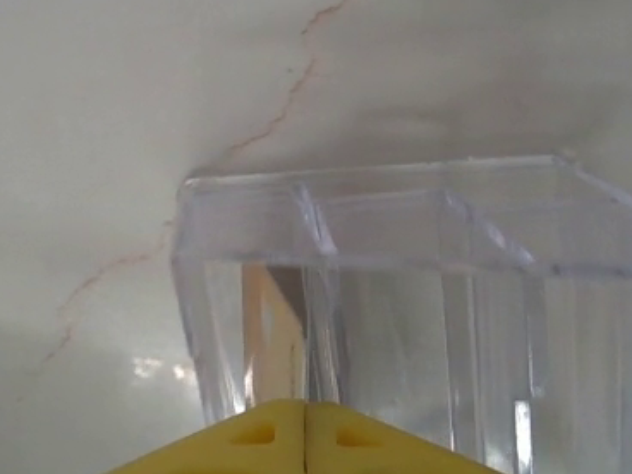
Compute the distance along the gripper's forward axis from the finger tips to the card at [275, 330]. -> Around 7.6 cm forward.
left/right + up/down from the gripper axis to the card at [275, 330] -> Go 0.8 cm left and 4.2 cm down.
